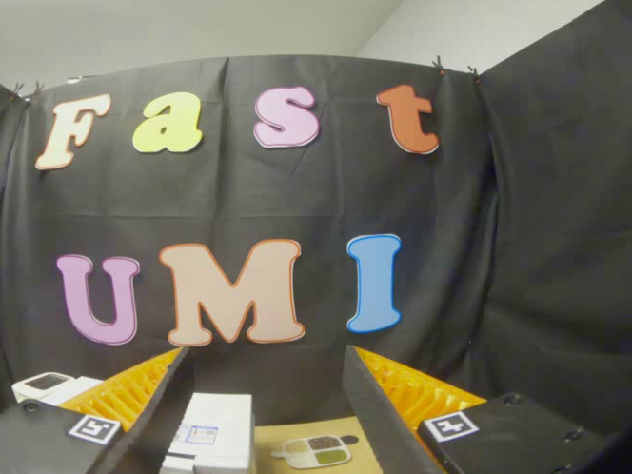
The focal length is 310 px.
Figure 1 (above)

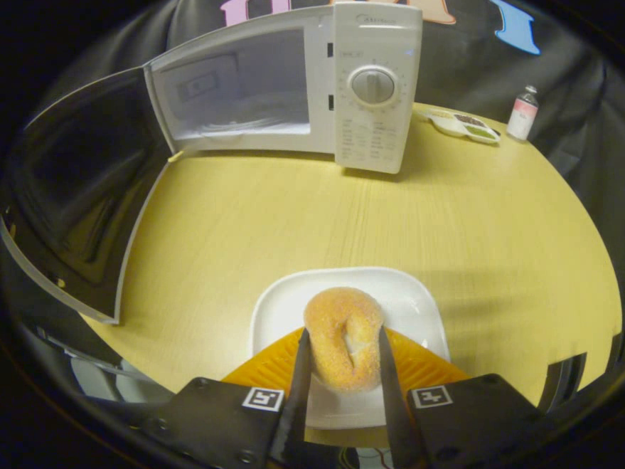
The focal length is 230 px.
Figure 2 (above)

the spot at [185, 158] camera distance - 35.7 cm
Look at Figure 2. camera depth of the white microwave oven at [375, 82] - 15.7 cm
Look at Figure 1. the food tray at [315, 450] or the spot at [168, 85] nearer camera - the food tray at [315, 450]
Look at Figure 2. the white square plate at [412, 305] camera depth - 15.8 cm
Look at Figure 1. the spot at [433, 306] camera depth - 87.4 cm
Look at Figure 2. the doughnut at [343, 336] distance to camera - 12.9 cm
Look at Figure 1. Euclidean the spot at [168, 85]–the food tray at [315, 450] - 131.0 cm
